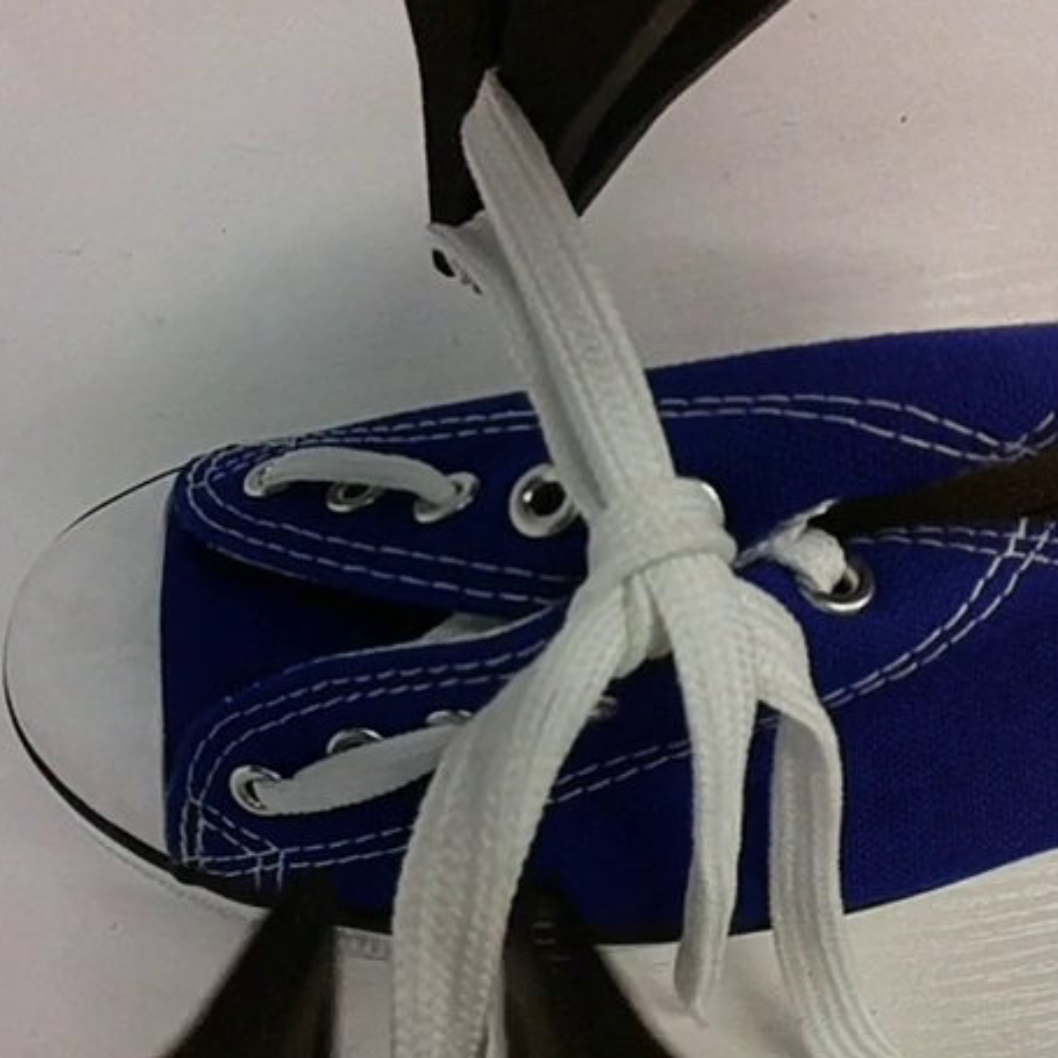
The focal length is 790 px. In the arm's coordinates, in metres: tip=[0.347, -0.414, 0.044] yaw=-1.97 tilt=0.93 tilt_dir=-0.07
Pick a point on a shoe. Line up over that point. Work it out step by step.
Shoe: pixel (580, 635)
Going straight down, the gripper lands at: (522, 881)
Gap right in the picture ≈ 0.027 m
Gap up in the picture ≈ 0.027 m
Picture right, in the arm's axes = (cos(yaw), sin(yaw)) = (cos(-1.97), sin(-1.97)) = (-0.389, -0.921)
Picture up, in the arm's axes = (-sin(yaw), cos(yaw)) = (0.921, -0.389)
Move = gap right · picture right + gap up · picture up = 0.027 · (-0.389, -0.921) + 0.027 · (0.921, -0.389) = (0.014, -0.035) m
New position = tip + move = (0.347, -0.414) + (0.014, -0.035) = (0.361, -0.449) m
Distance to move = √(0.014² + (-0.035)²) = 0.038 m
Lined up before the move (within 0.02 m)? 0.038 ≥ 0.02, so no
